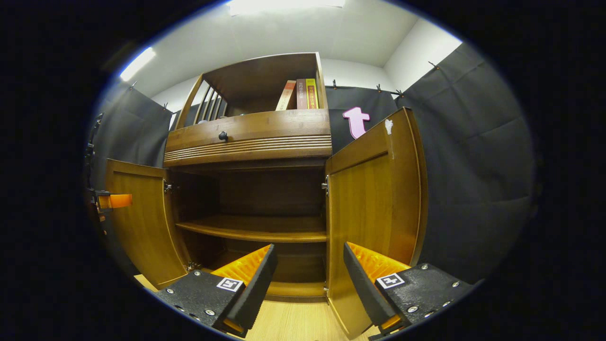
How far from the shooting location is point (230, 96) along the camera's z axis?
794mm

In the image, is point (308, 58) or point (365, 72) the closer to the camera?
point (308, 58)

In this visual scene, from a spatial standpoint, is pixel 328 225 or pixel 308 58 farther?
pixel 308 58

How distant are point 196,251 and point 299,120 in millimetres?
732

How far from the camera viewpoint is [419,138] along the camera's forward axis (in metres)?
0.090

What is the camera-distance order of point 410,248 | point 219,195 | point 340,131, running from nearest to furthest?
point 410,248 → point 219,195 → point 340,131

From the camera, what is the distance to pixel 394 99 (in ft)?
3.623

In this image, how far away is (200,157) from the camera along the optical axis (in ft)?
1.226

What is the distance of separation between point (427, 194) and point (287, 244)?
828mm

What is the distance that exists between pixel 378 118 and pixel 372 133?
1.096 m

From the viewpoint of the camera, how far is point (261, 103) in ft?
2.839

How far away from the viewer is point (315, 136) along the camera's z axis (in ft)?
1.230

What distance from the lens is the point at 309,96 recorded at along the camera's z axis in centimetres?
58.9

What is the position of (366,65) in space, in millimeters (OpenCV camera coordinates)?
(1080, -2148, 1822)

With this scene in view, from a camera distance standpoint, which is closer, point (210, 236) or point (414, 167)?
point (414, 167)

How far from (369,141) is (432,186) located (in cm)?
91.9

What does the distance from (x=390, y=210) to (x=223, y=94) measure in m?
1.063

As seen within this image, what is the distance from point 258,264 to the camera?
0.105 m

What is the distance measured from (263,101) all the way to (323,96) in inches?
23.39

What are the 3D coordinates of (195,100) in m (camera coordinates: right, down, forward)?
(-0.986, -0.750, 0.950)

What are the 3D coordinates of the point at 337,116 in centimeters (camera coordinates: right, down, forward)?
(23.8, -47.1, 101.5)

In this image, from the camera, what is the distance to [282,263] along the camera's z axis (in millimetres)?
668

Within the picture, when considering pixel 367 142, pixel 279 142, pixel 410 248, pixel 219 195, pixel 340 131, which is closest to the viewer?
pixel 410 248
